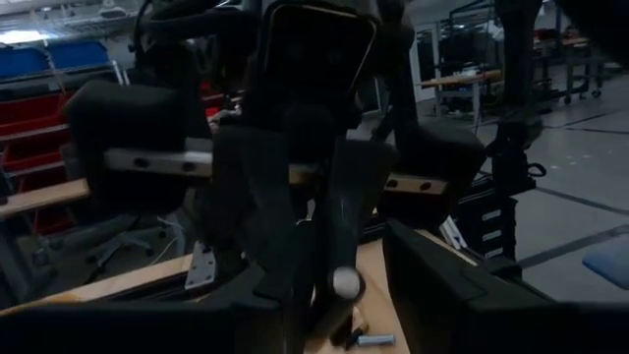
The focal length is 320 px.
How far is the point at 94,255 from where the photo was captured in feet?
9.40

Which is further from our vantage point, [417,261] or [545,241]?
[545,241]

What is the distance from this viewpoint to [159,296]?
0.53 meters

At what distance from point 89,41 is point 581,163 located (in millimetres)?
4823

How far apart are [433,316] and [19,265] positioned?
343.6 cm

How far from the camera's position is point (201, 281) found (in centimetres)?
53.8

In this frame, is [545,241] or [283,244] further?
[545,241]

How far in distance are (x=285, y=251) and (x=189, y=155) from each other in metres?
0.08

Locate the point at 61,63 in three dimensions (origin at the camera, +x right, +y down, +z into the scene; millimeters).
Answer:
(-2549, -1165, 3145)

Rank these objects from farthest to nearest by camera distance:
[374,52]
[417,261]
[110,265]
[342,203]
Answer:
[110,265] > [374,52] > [342,203] > [417,261]

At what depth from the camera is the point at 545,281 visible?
1.50 meters

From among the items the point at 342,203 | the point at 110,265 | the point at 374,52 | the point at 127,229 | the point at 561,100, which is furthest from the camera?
the point at 561,100

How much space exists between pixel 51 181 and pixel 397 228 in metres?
3.83

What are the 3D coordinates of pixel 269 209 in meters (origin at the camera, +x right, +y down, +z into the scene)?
(-0.017, 0.011, 0.116)

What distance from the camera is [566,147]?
10.553ft

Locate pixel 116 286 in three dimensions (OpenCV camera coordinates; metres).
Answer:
(-0.381, 0.202, 0.600)

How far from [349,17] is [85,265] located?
11.102ft

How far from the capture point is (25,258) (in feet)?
8.82

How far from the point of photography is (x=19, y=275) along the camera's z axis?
2432 mm

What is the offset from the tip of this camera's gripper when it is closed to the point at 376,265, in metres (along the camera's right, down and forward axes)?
(0.089, 0.121, 0.415)

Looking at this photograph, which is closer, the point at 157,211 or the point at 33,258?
the point at 157,211

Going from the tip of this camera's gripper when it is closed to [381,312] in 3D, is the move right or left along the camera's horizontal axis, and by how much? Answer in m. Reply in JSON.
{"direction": "right", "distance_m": 0.076}

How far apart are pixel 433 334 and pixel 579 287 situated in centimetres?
183.2

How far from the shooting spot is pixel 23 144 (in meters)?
2.96

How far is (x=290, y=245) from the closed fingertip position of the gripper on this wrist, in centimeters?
3.1

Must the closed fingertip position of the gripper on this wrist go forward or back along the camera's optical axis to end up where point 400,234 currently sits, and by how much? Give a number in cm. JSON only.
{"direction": "back", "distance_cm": 1.8}

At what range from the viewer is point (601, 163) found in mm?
2652
